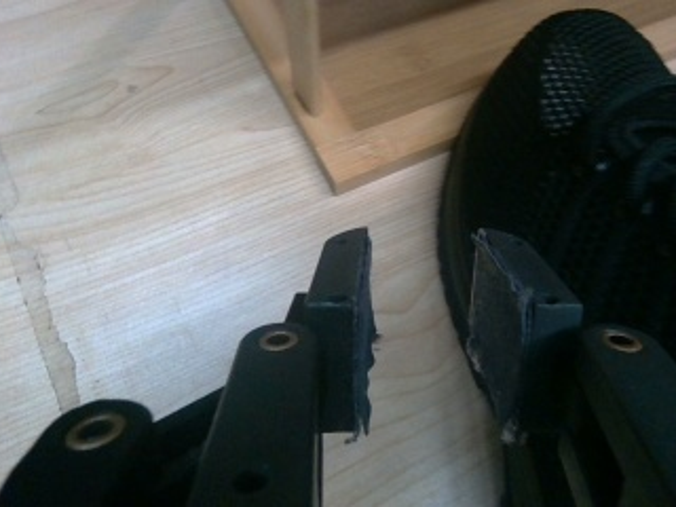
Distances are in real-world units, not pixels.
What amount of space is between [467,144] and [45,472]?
167 mm

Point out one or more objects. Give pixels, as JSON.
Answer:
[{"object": "black mesh shoe", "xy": [662, 254]}]

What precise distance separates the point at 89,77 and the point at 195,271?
117 millimetres

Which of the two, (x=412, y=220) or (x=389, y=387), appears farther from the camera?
(x=412, y=220)

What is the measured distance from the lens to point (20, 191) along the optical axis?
200mm

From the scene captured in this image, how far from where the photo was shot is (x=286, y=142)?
0.693ft

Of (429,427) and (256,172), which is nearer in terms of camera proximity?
(429,427)

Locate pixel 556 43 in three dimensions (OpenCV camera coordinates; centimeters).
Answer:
(8.1, -7.8, 16.3)

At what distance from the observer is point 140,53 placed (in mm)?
233

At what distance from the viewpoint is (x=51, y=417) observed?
0.534 feet

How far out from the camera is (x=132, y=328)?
0.575 ft

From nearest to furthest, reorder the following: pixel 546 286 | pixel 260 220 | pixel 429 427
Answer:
1. pixel 546 286
2. pixel 429 427
3. pixel 260 220

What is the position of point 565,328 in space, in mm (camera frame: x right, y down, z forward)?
(38, 12, 72)

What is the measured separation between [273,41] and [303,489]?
22.1 cm

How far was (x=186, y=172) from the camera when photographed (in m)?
0.20

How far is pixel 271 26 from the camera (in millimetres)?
230

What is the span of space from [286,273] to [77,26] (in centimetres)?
17.3

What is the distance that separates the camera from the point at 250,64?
9.09 inches
